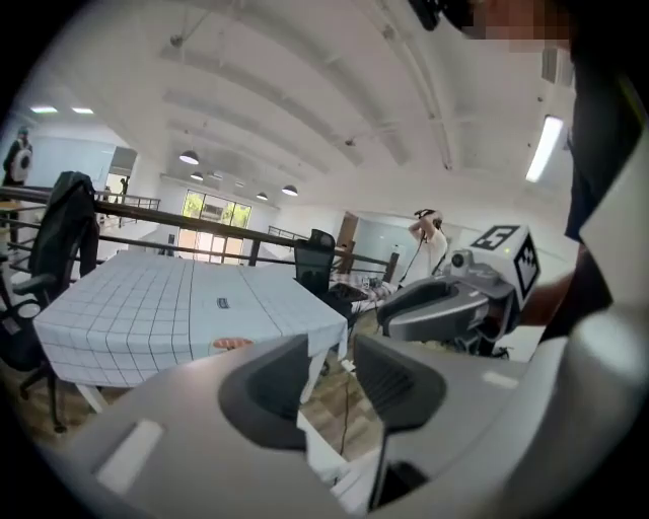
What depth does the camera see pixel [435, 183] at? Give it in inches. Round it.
Roughly 109 inches.
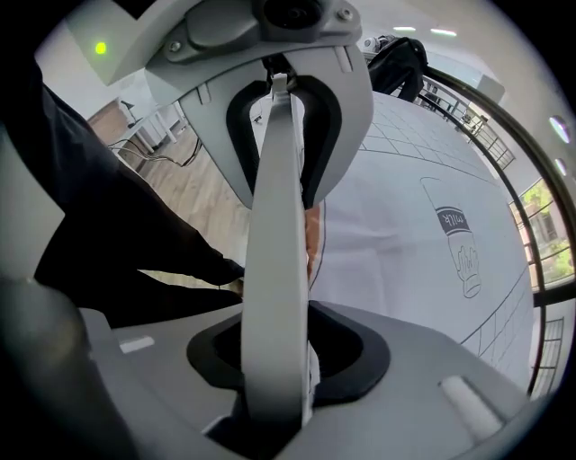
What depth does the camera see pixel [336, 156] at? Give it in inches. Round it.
Roughly 3 inches.
